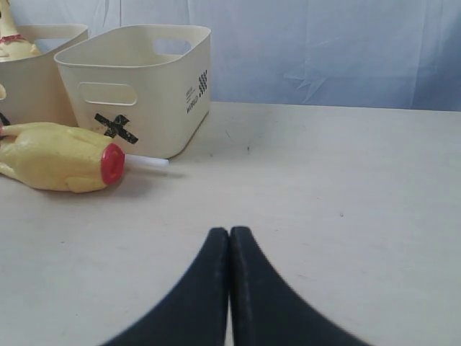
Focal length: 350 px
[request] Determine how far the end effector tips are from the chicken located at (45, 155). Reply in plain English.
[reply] The Euclidean distance from the gripper fingertips to the chicken located at (45, 155) is 14.2in.
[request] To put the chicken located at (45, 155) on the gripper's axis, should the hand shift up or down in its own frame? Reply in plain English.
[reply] In the gripper frame, the vertical direction toward the chicken located at (45, 155) is down.
